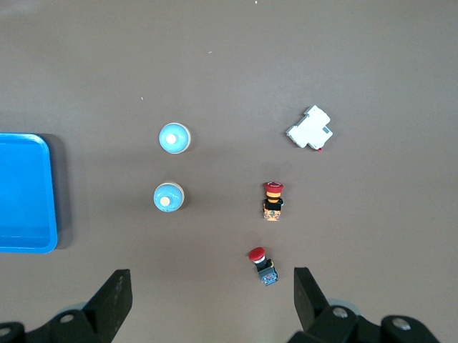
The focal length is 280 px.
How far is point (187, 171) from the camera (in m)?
0.594
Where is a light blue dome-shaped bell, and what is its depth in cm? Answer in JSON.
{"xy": [175, 135], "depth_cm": 53.8}
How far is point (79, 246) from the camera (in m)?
0.633
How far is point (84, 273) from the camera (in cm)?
64.5
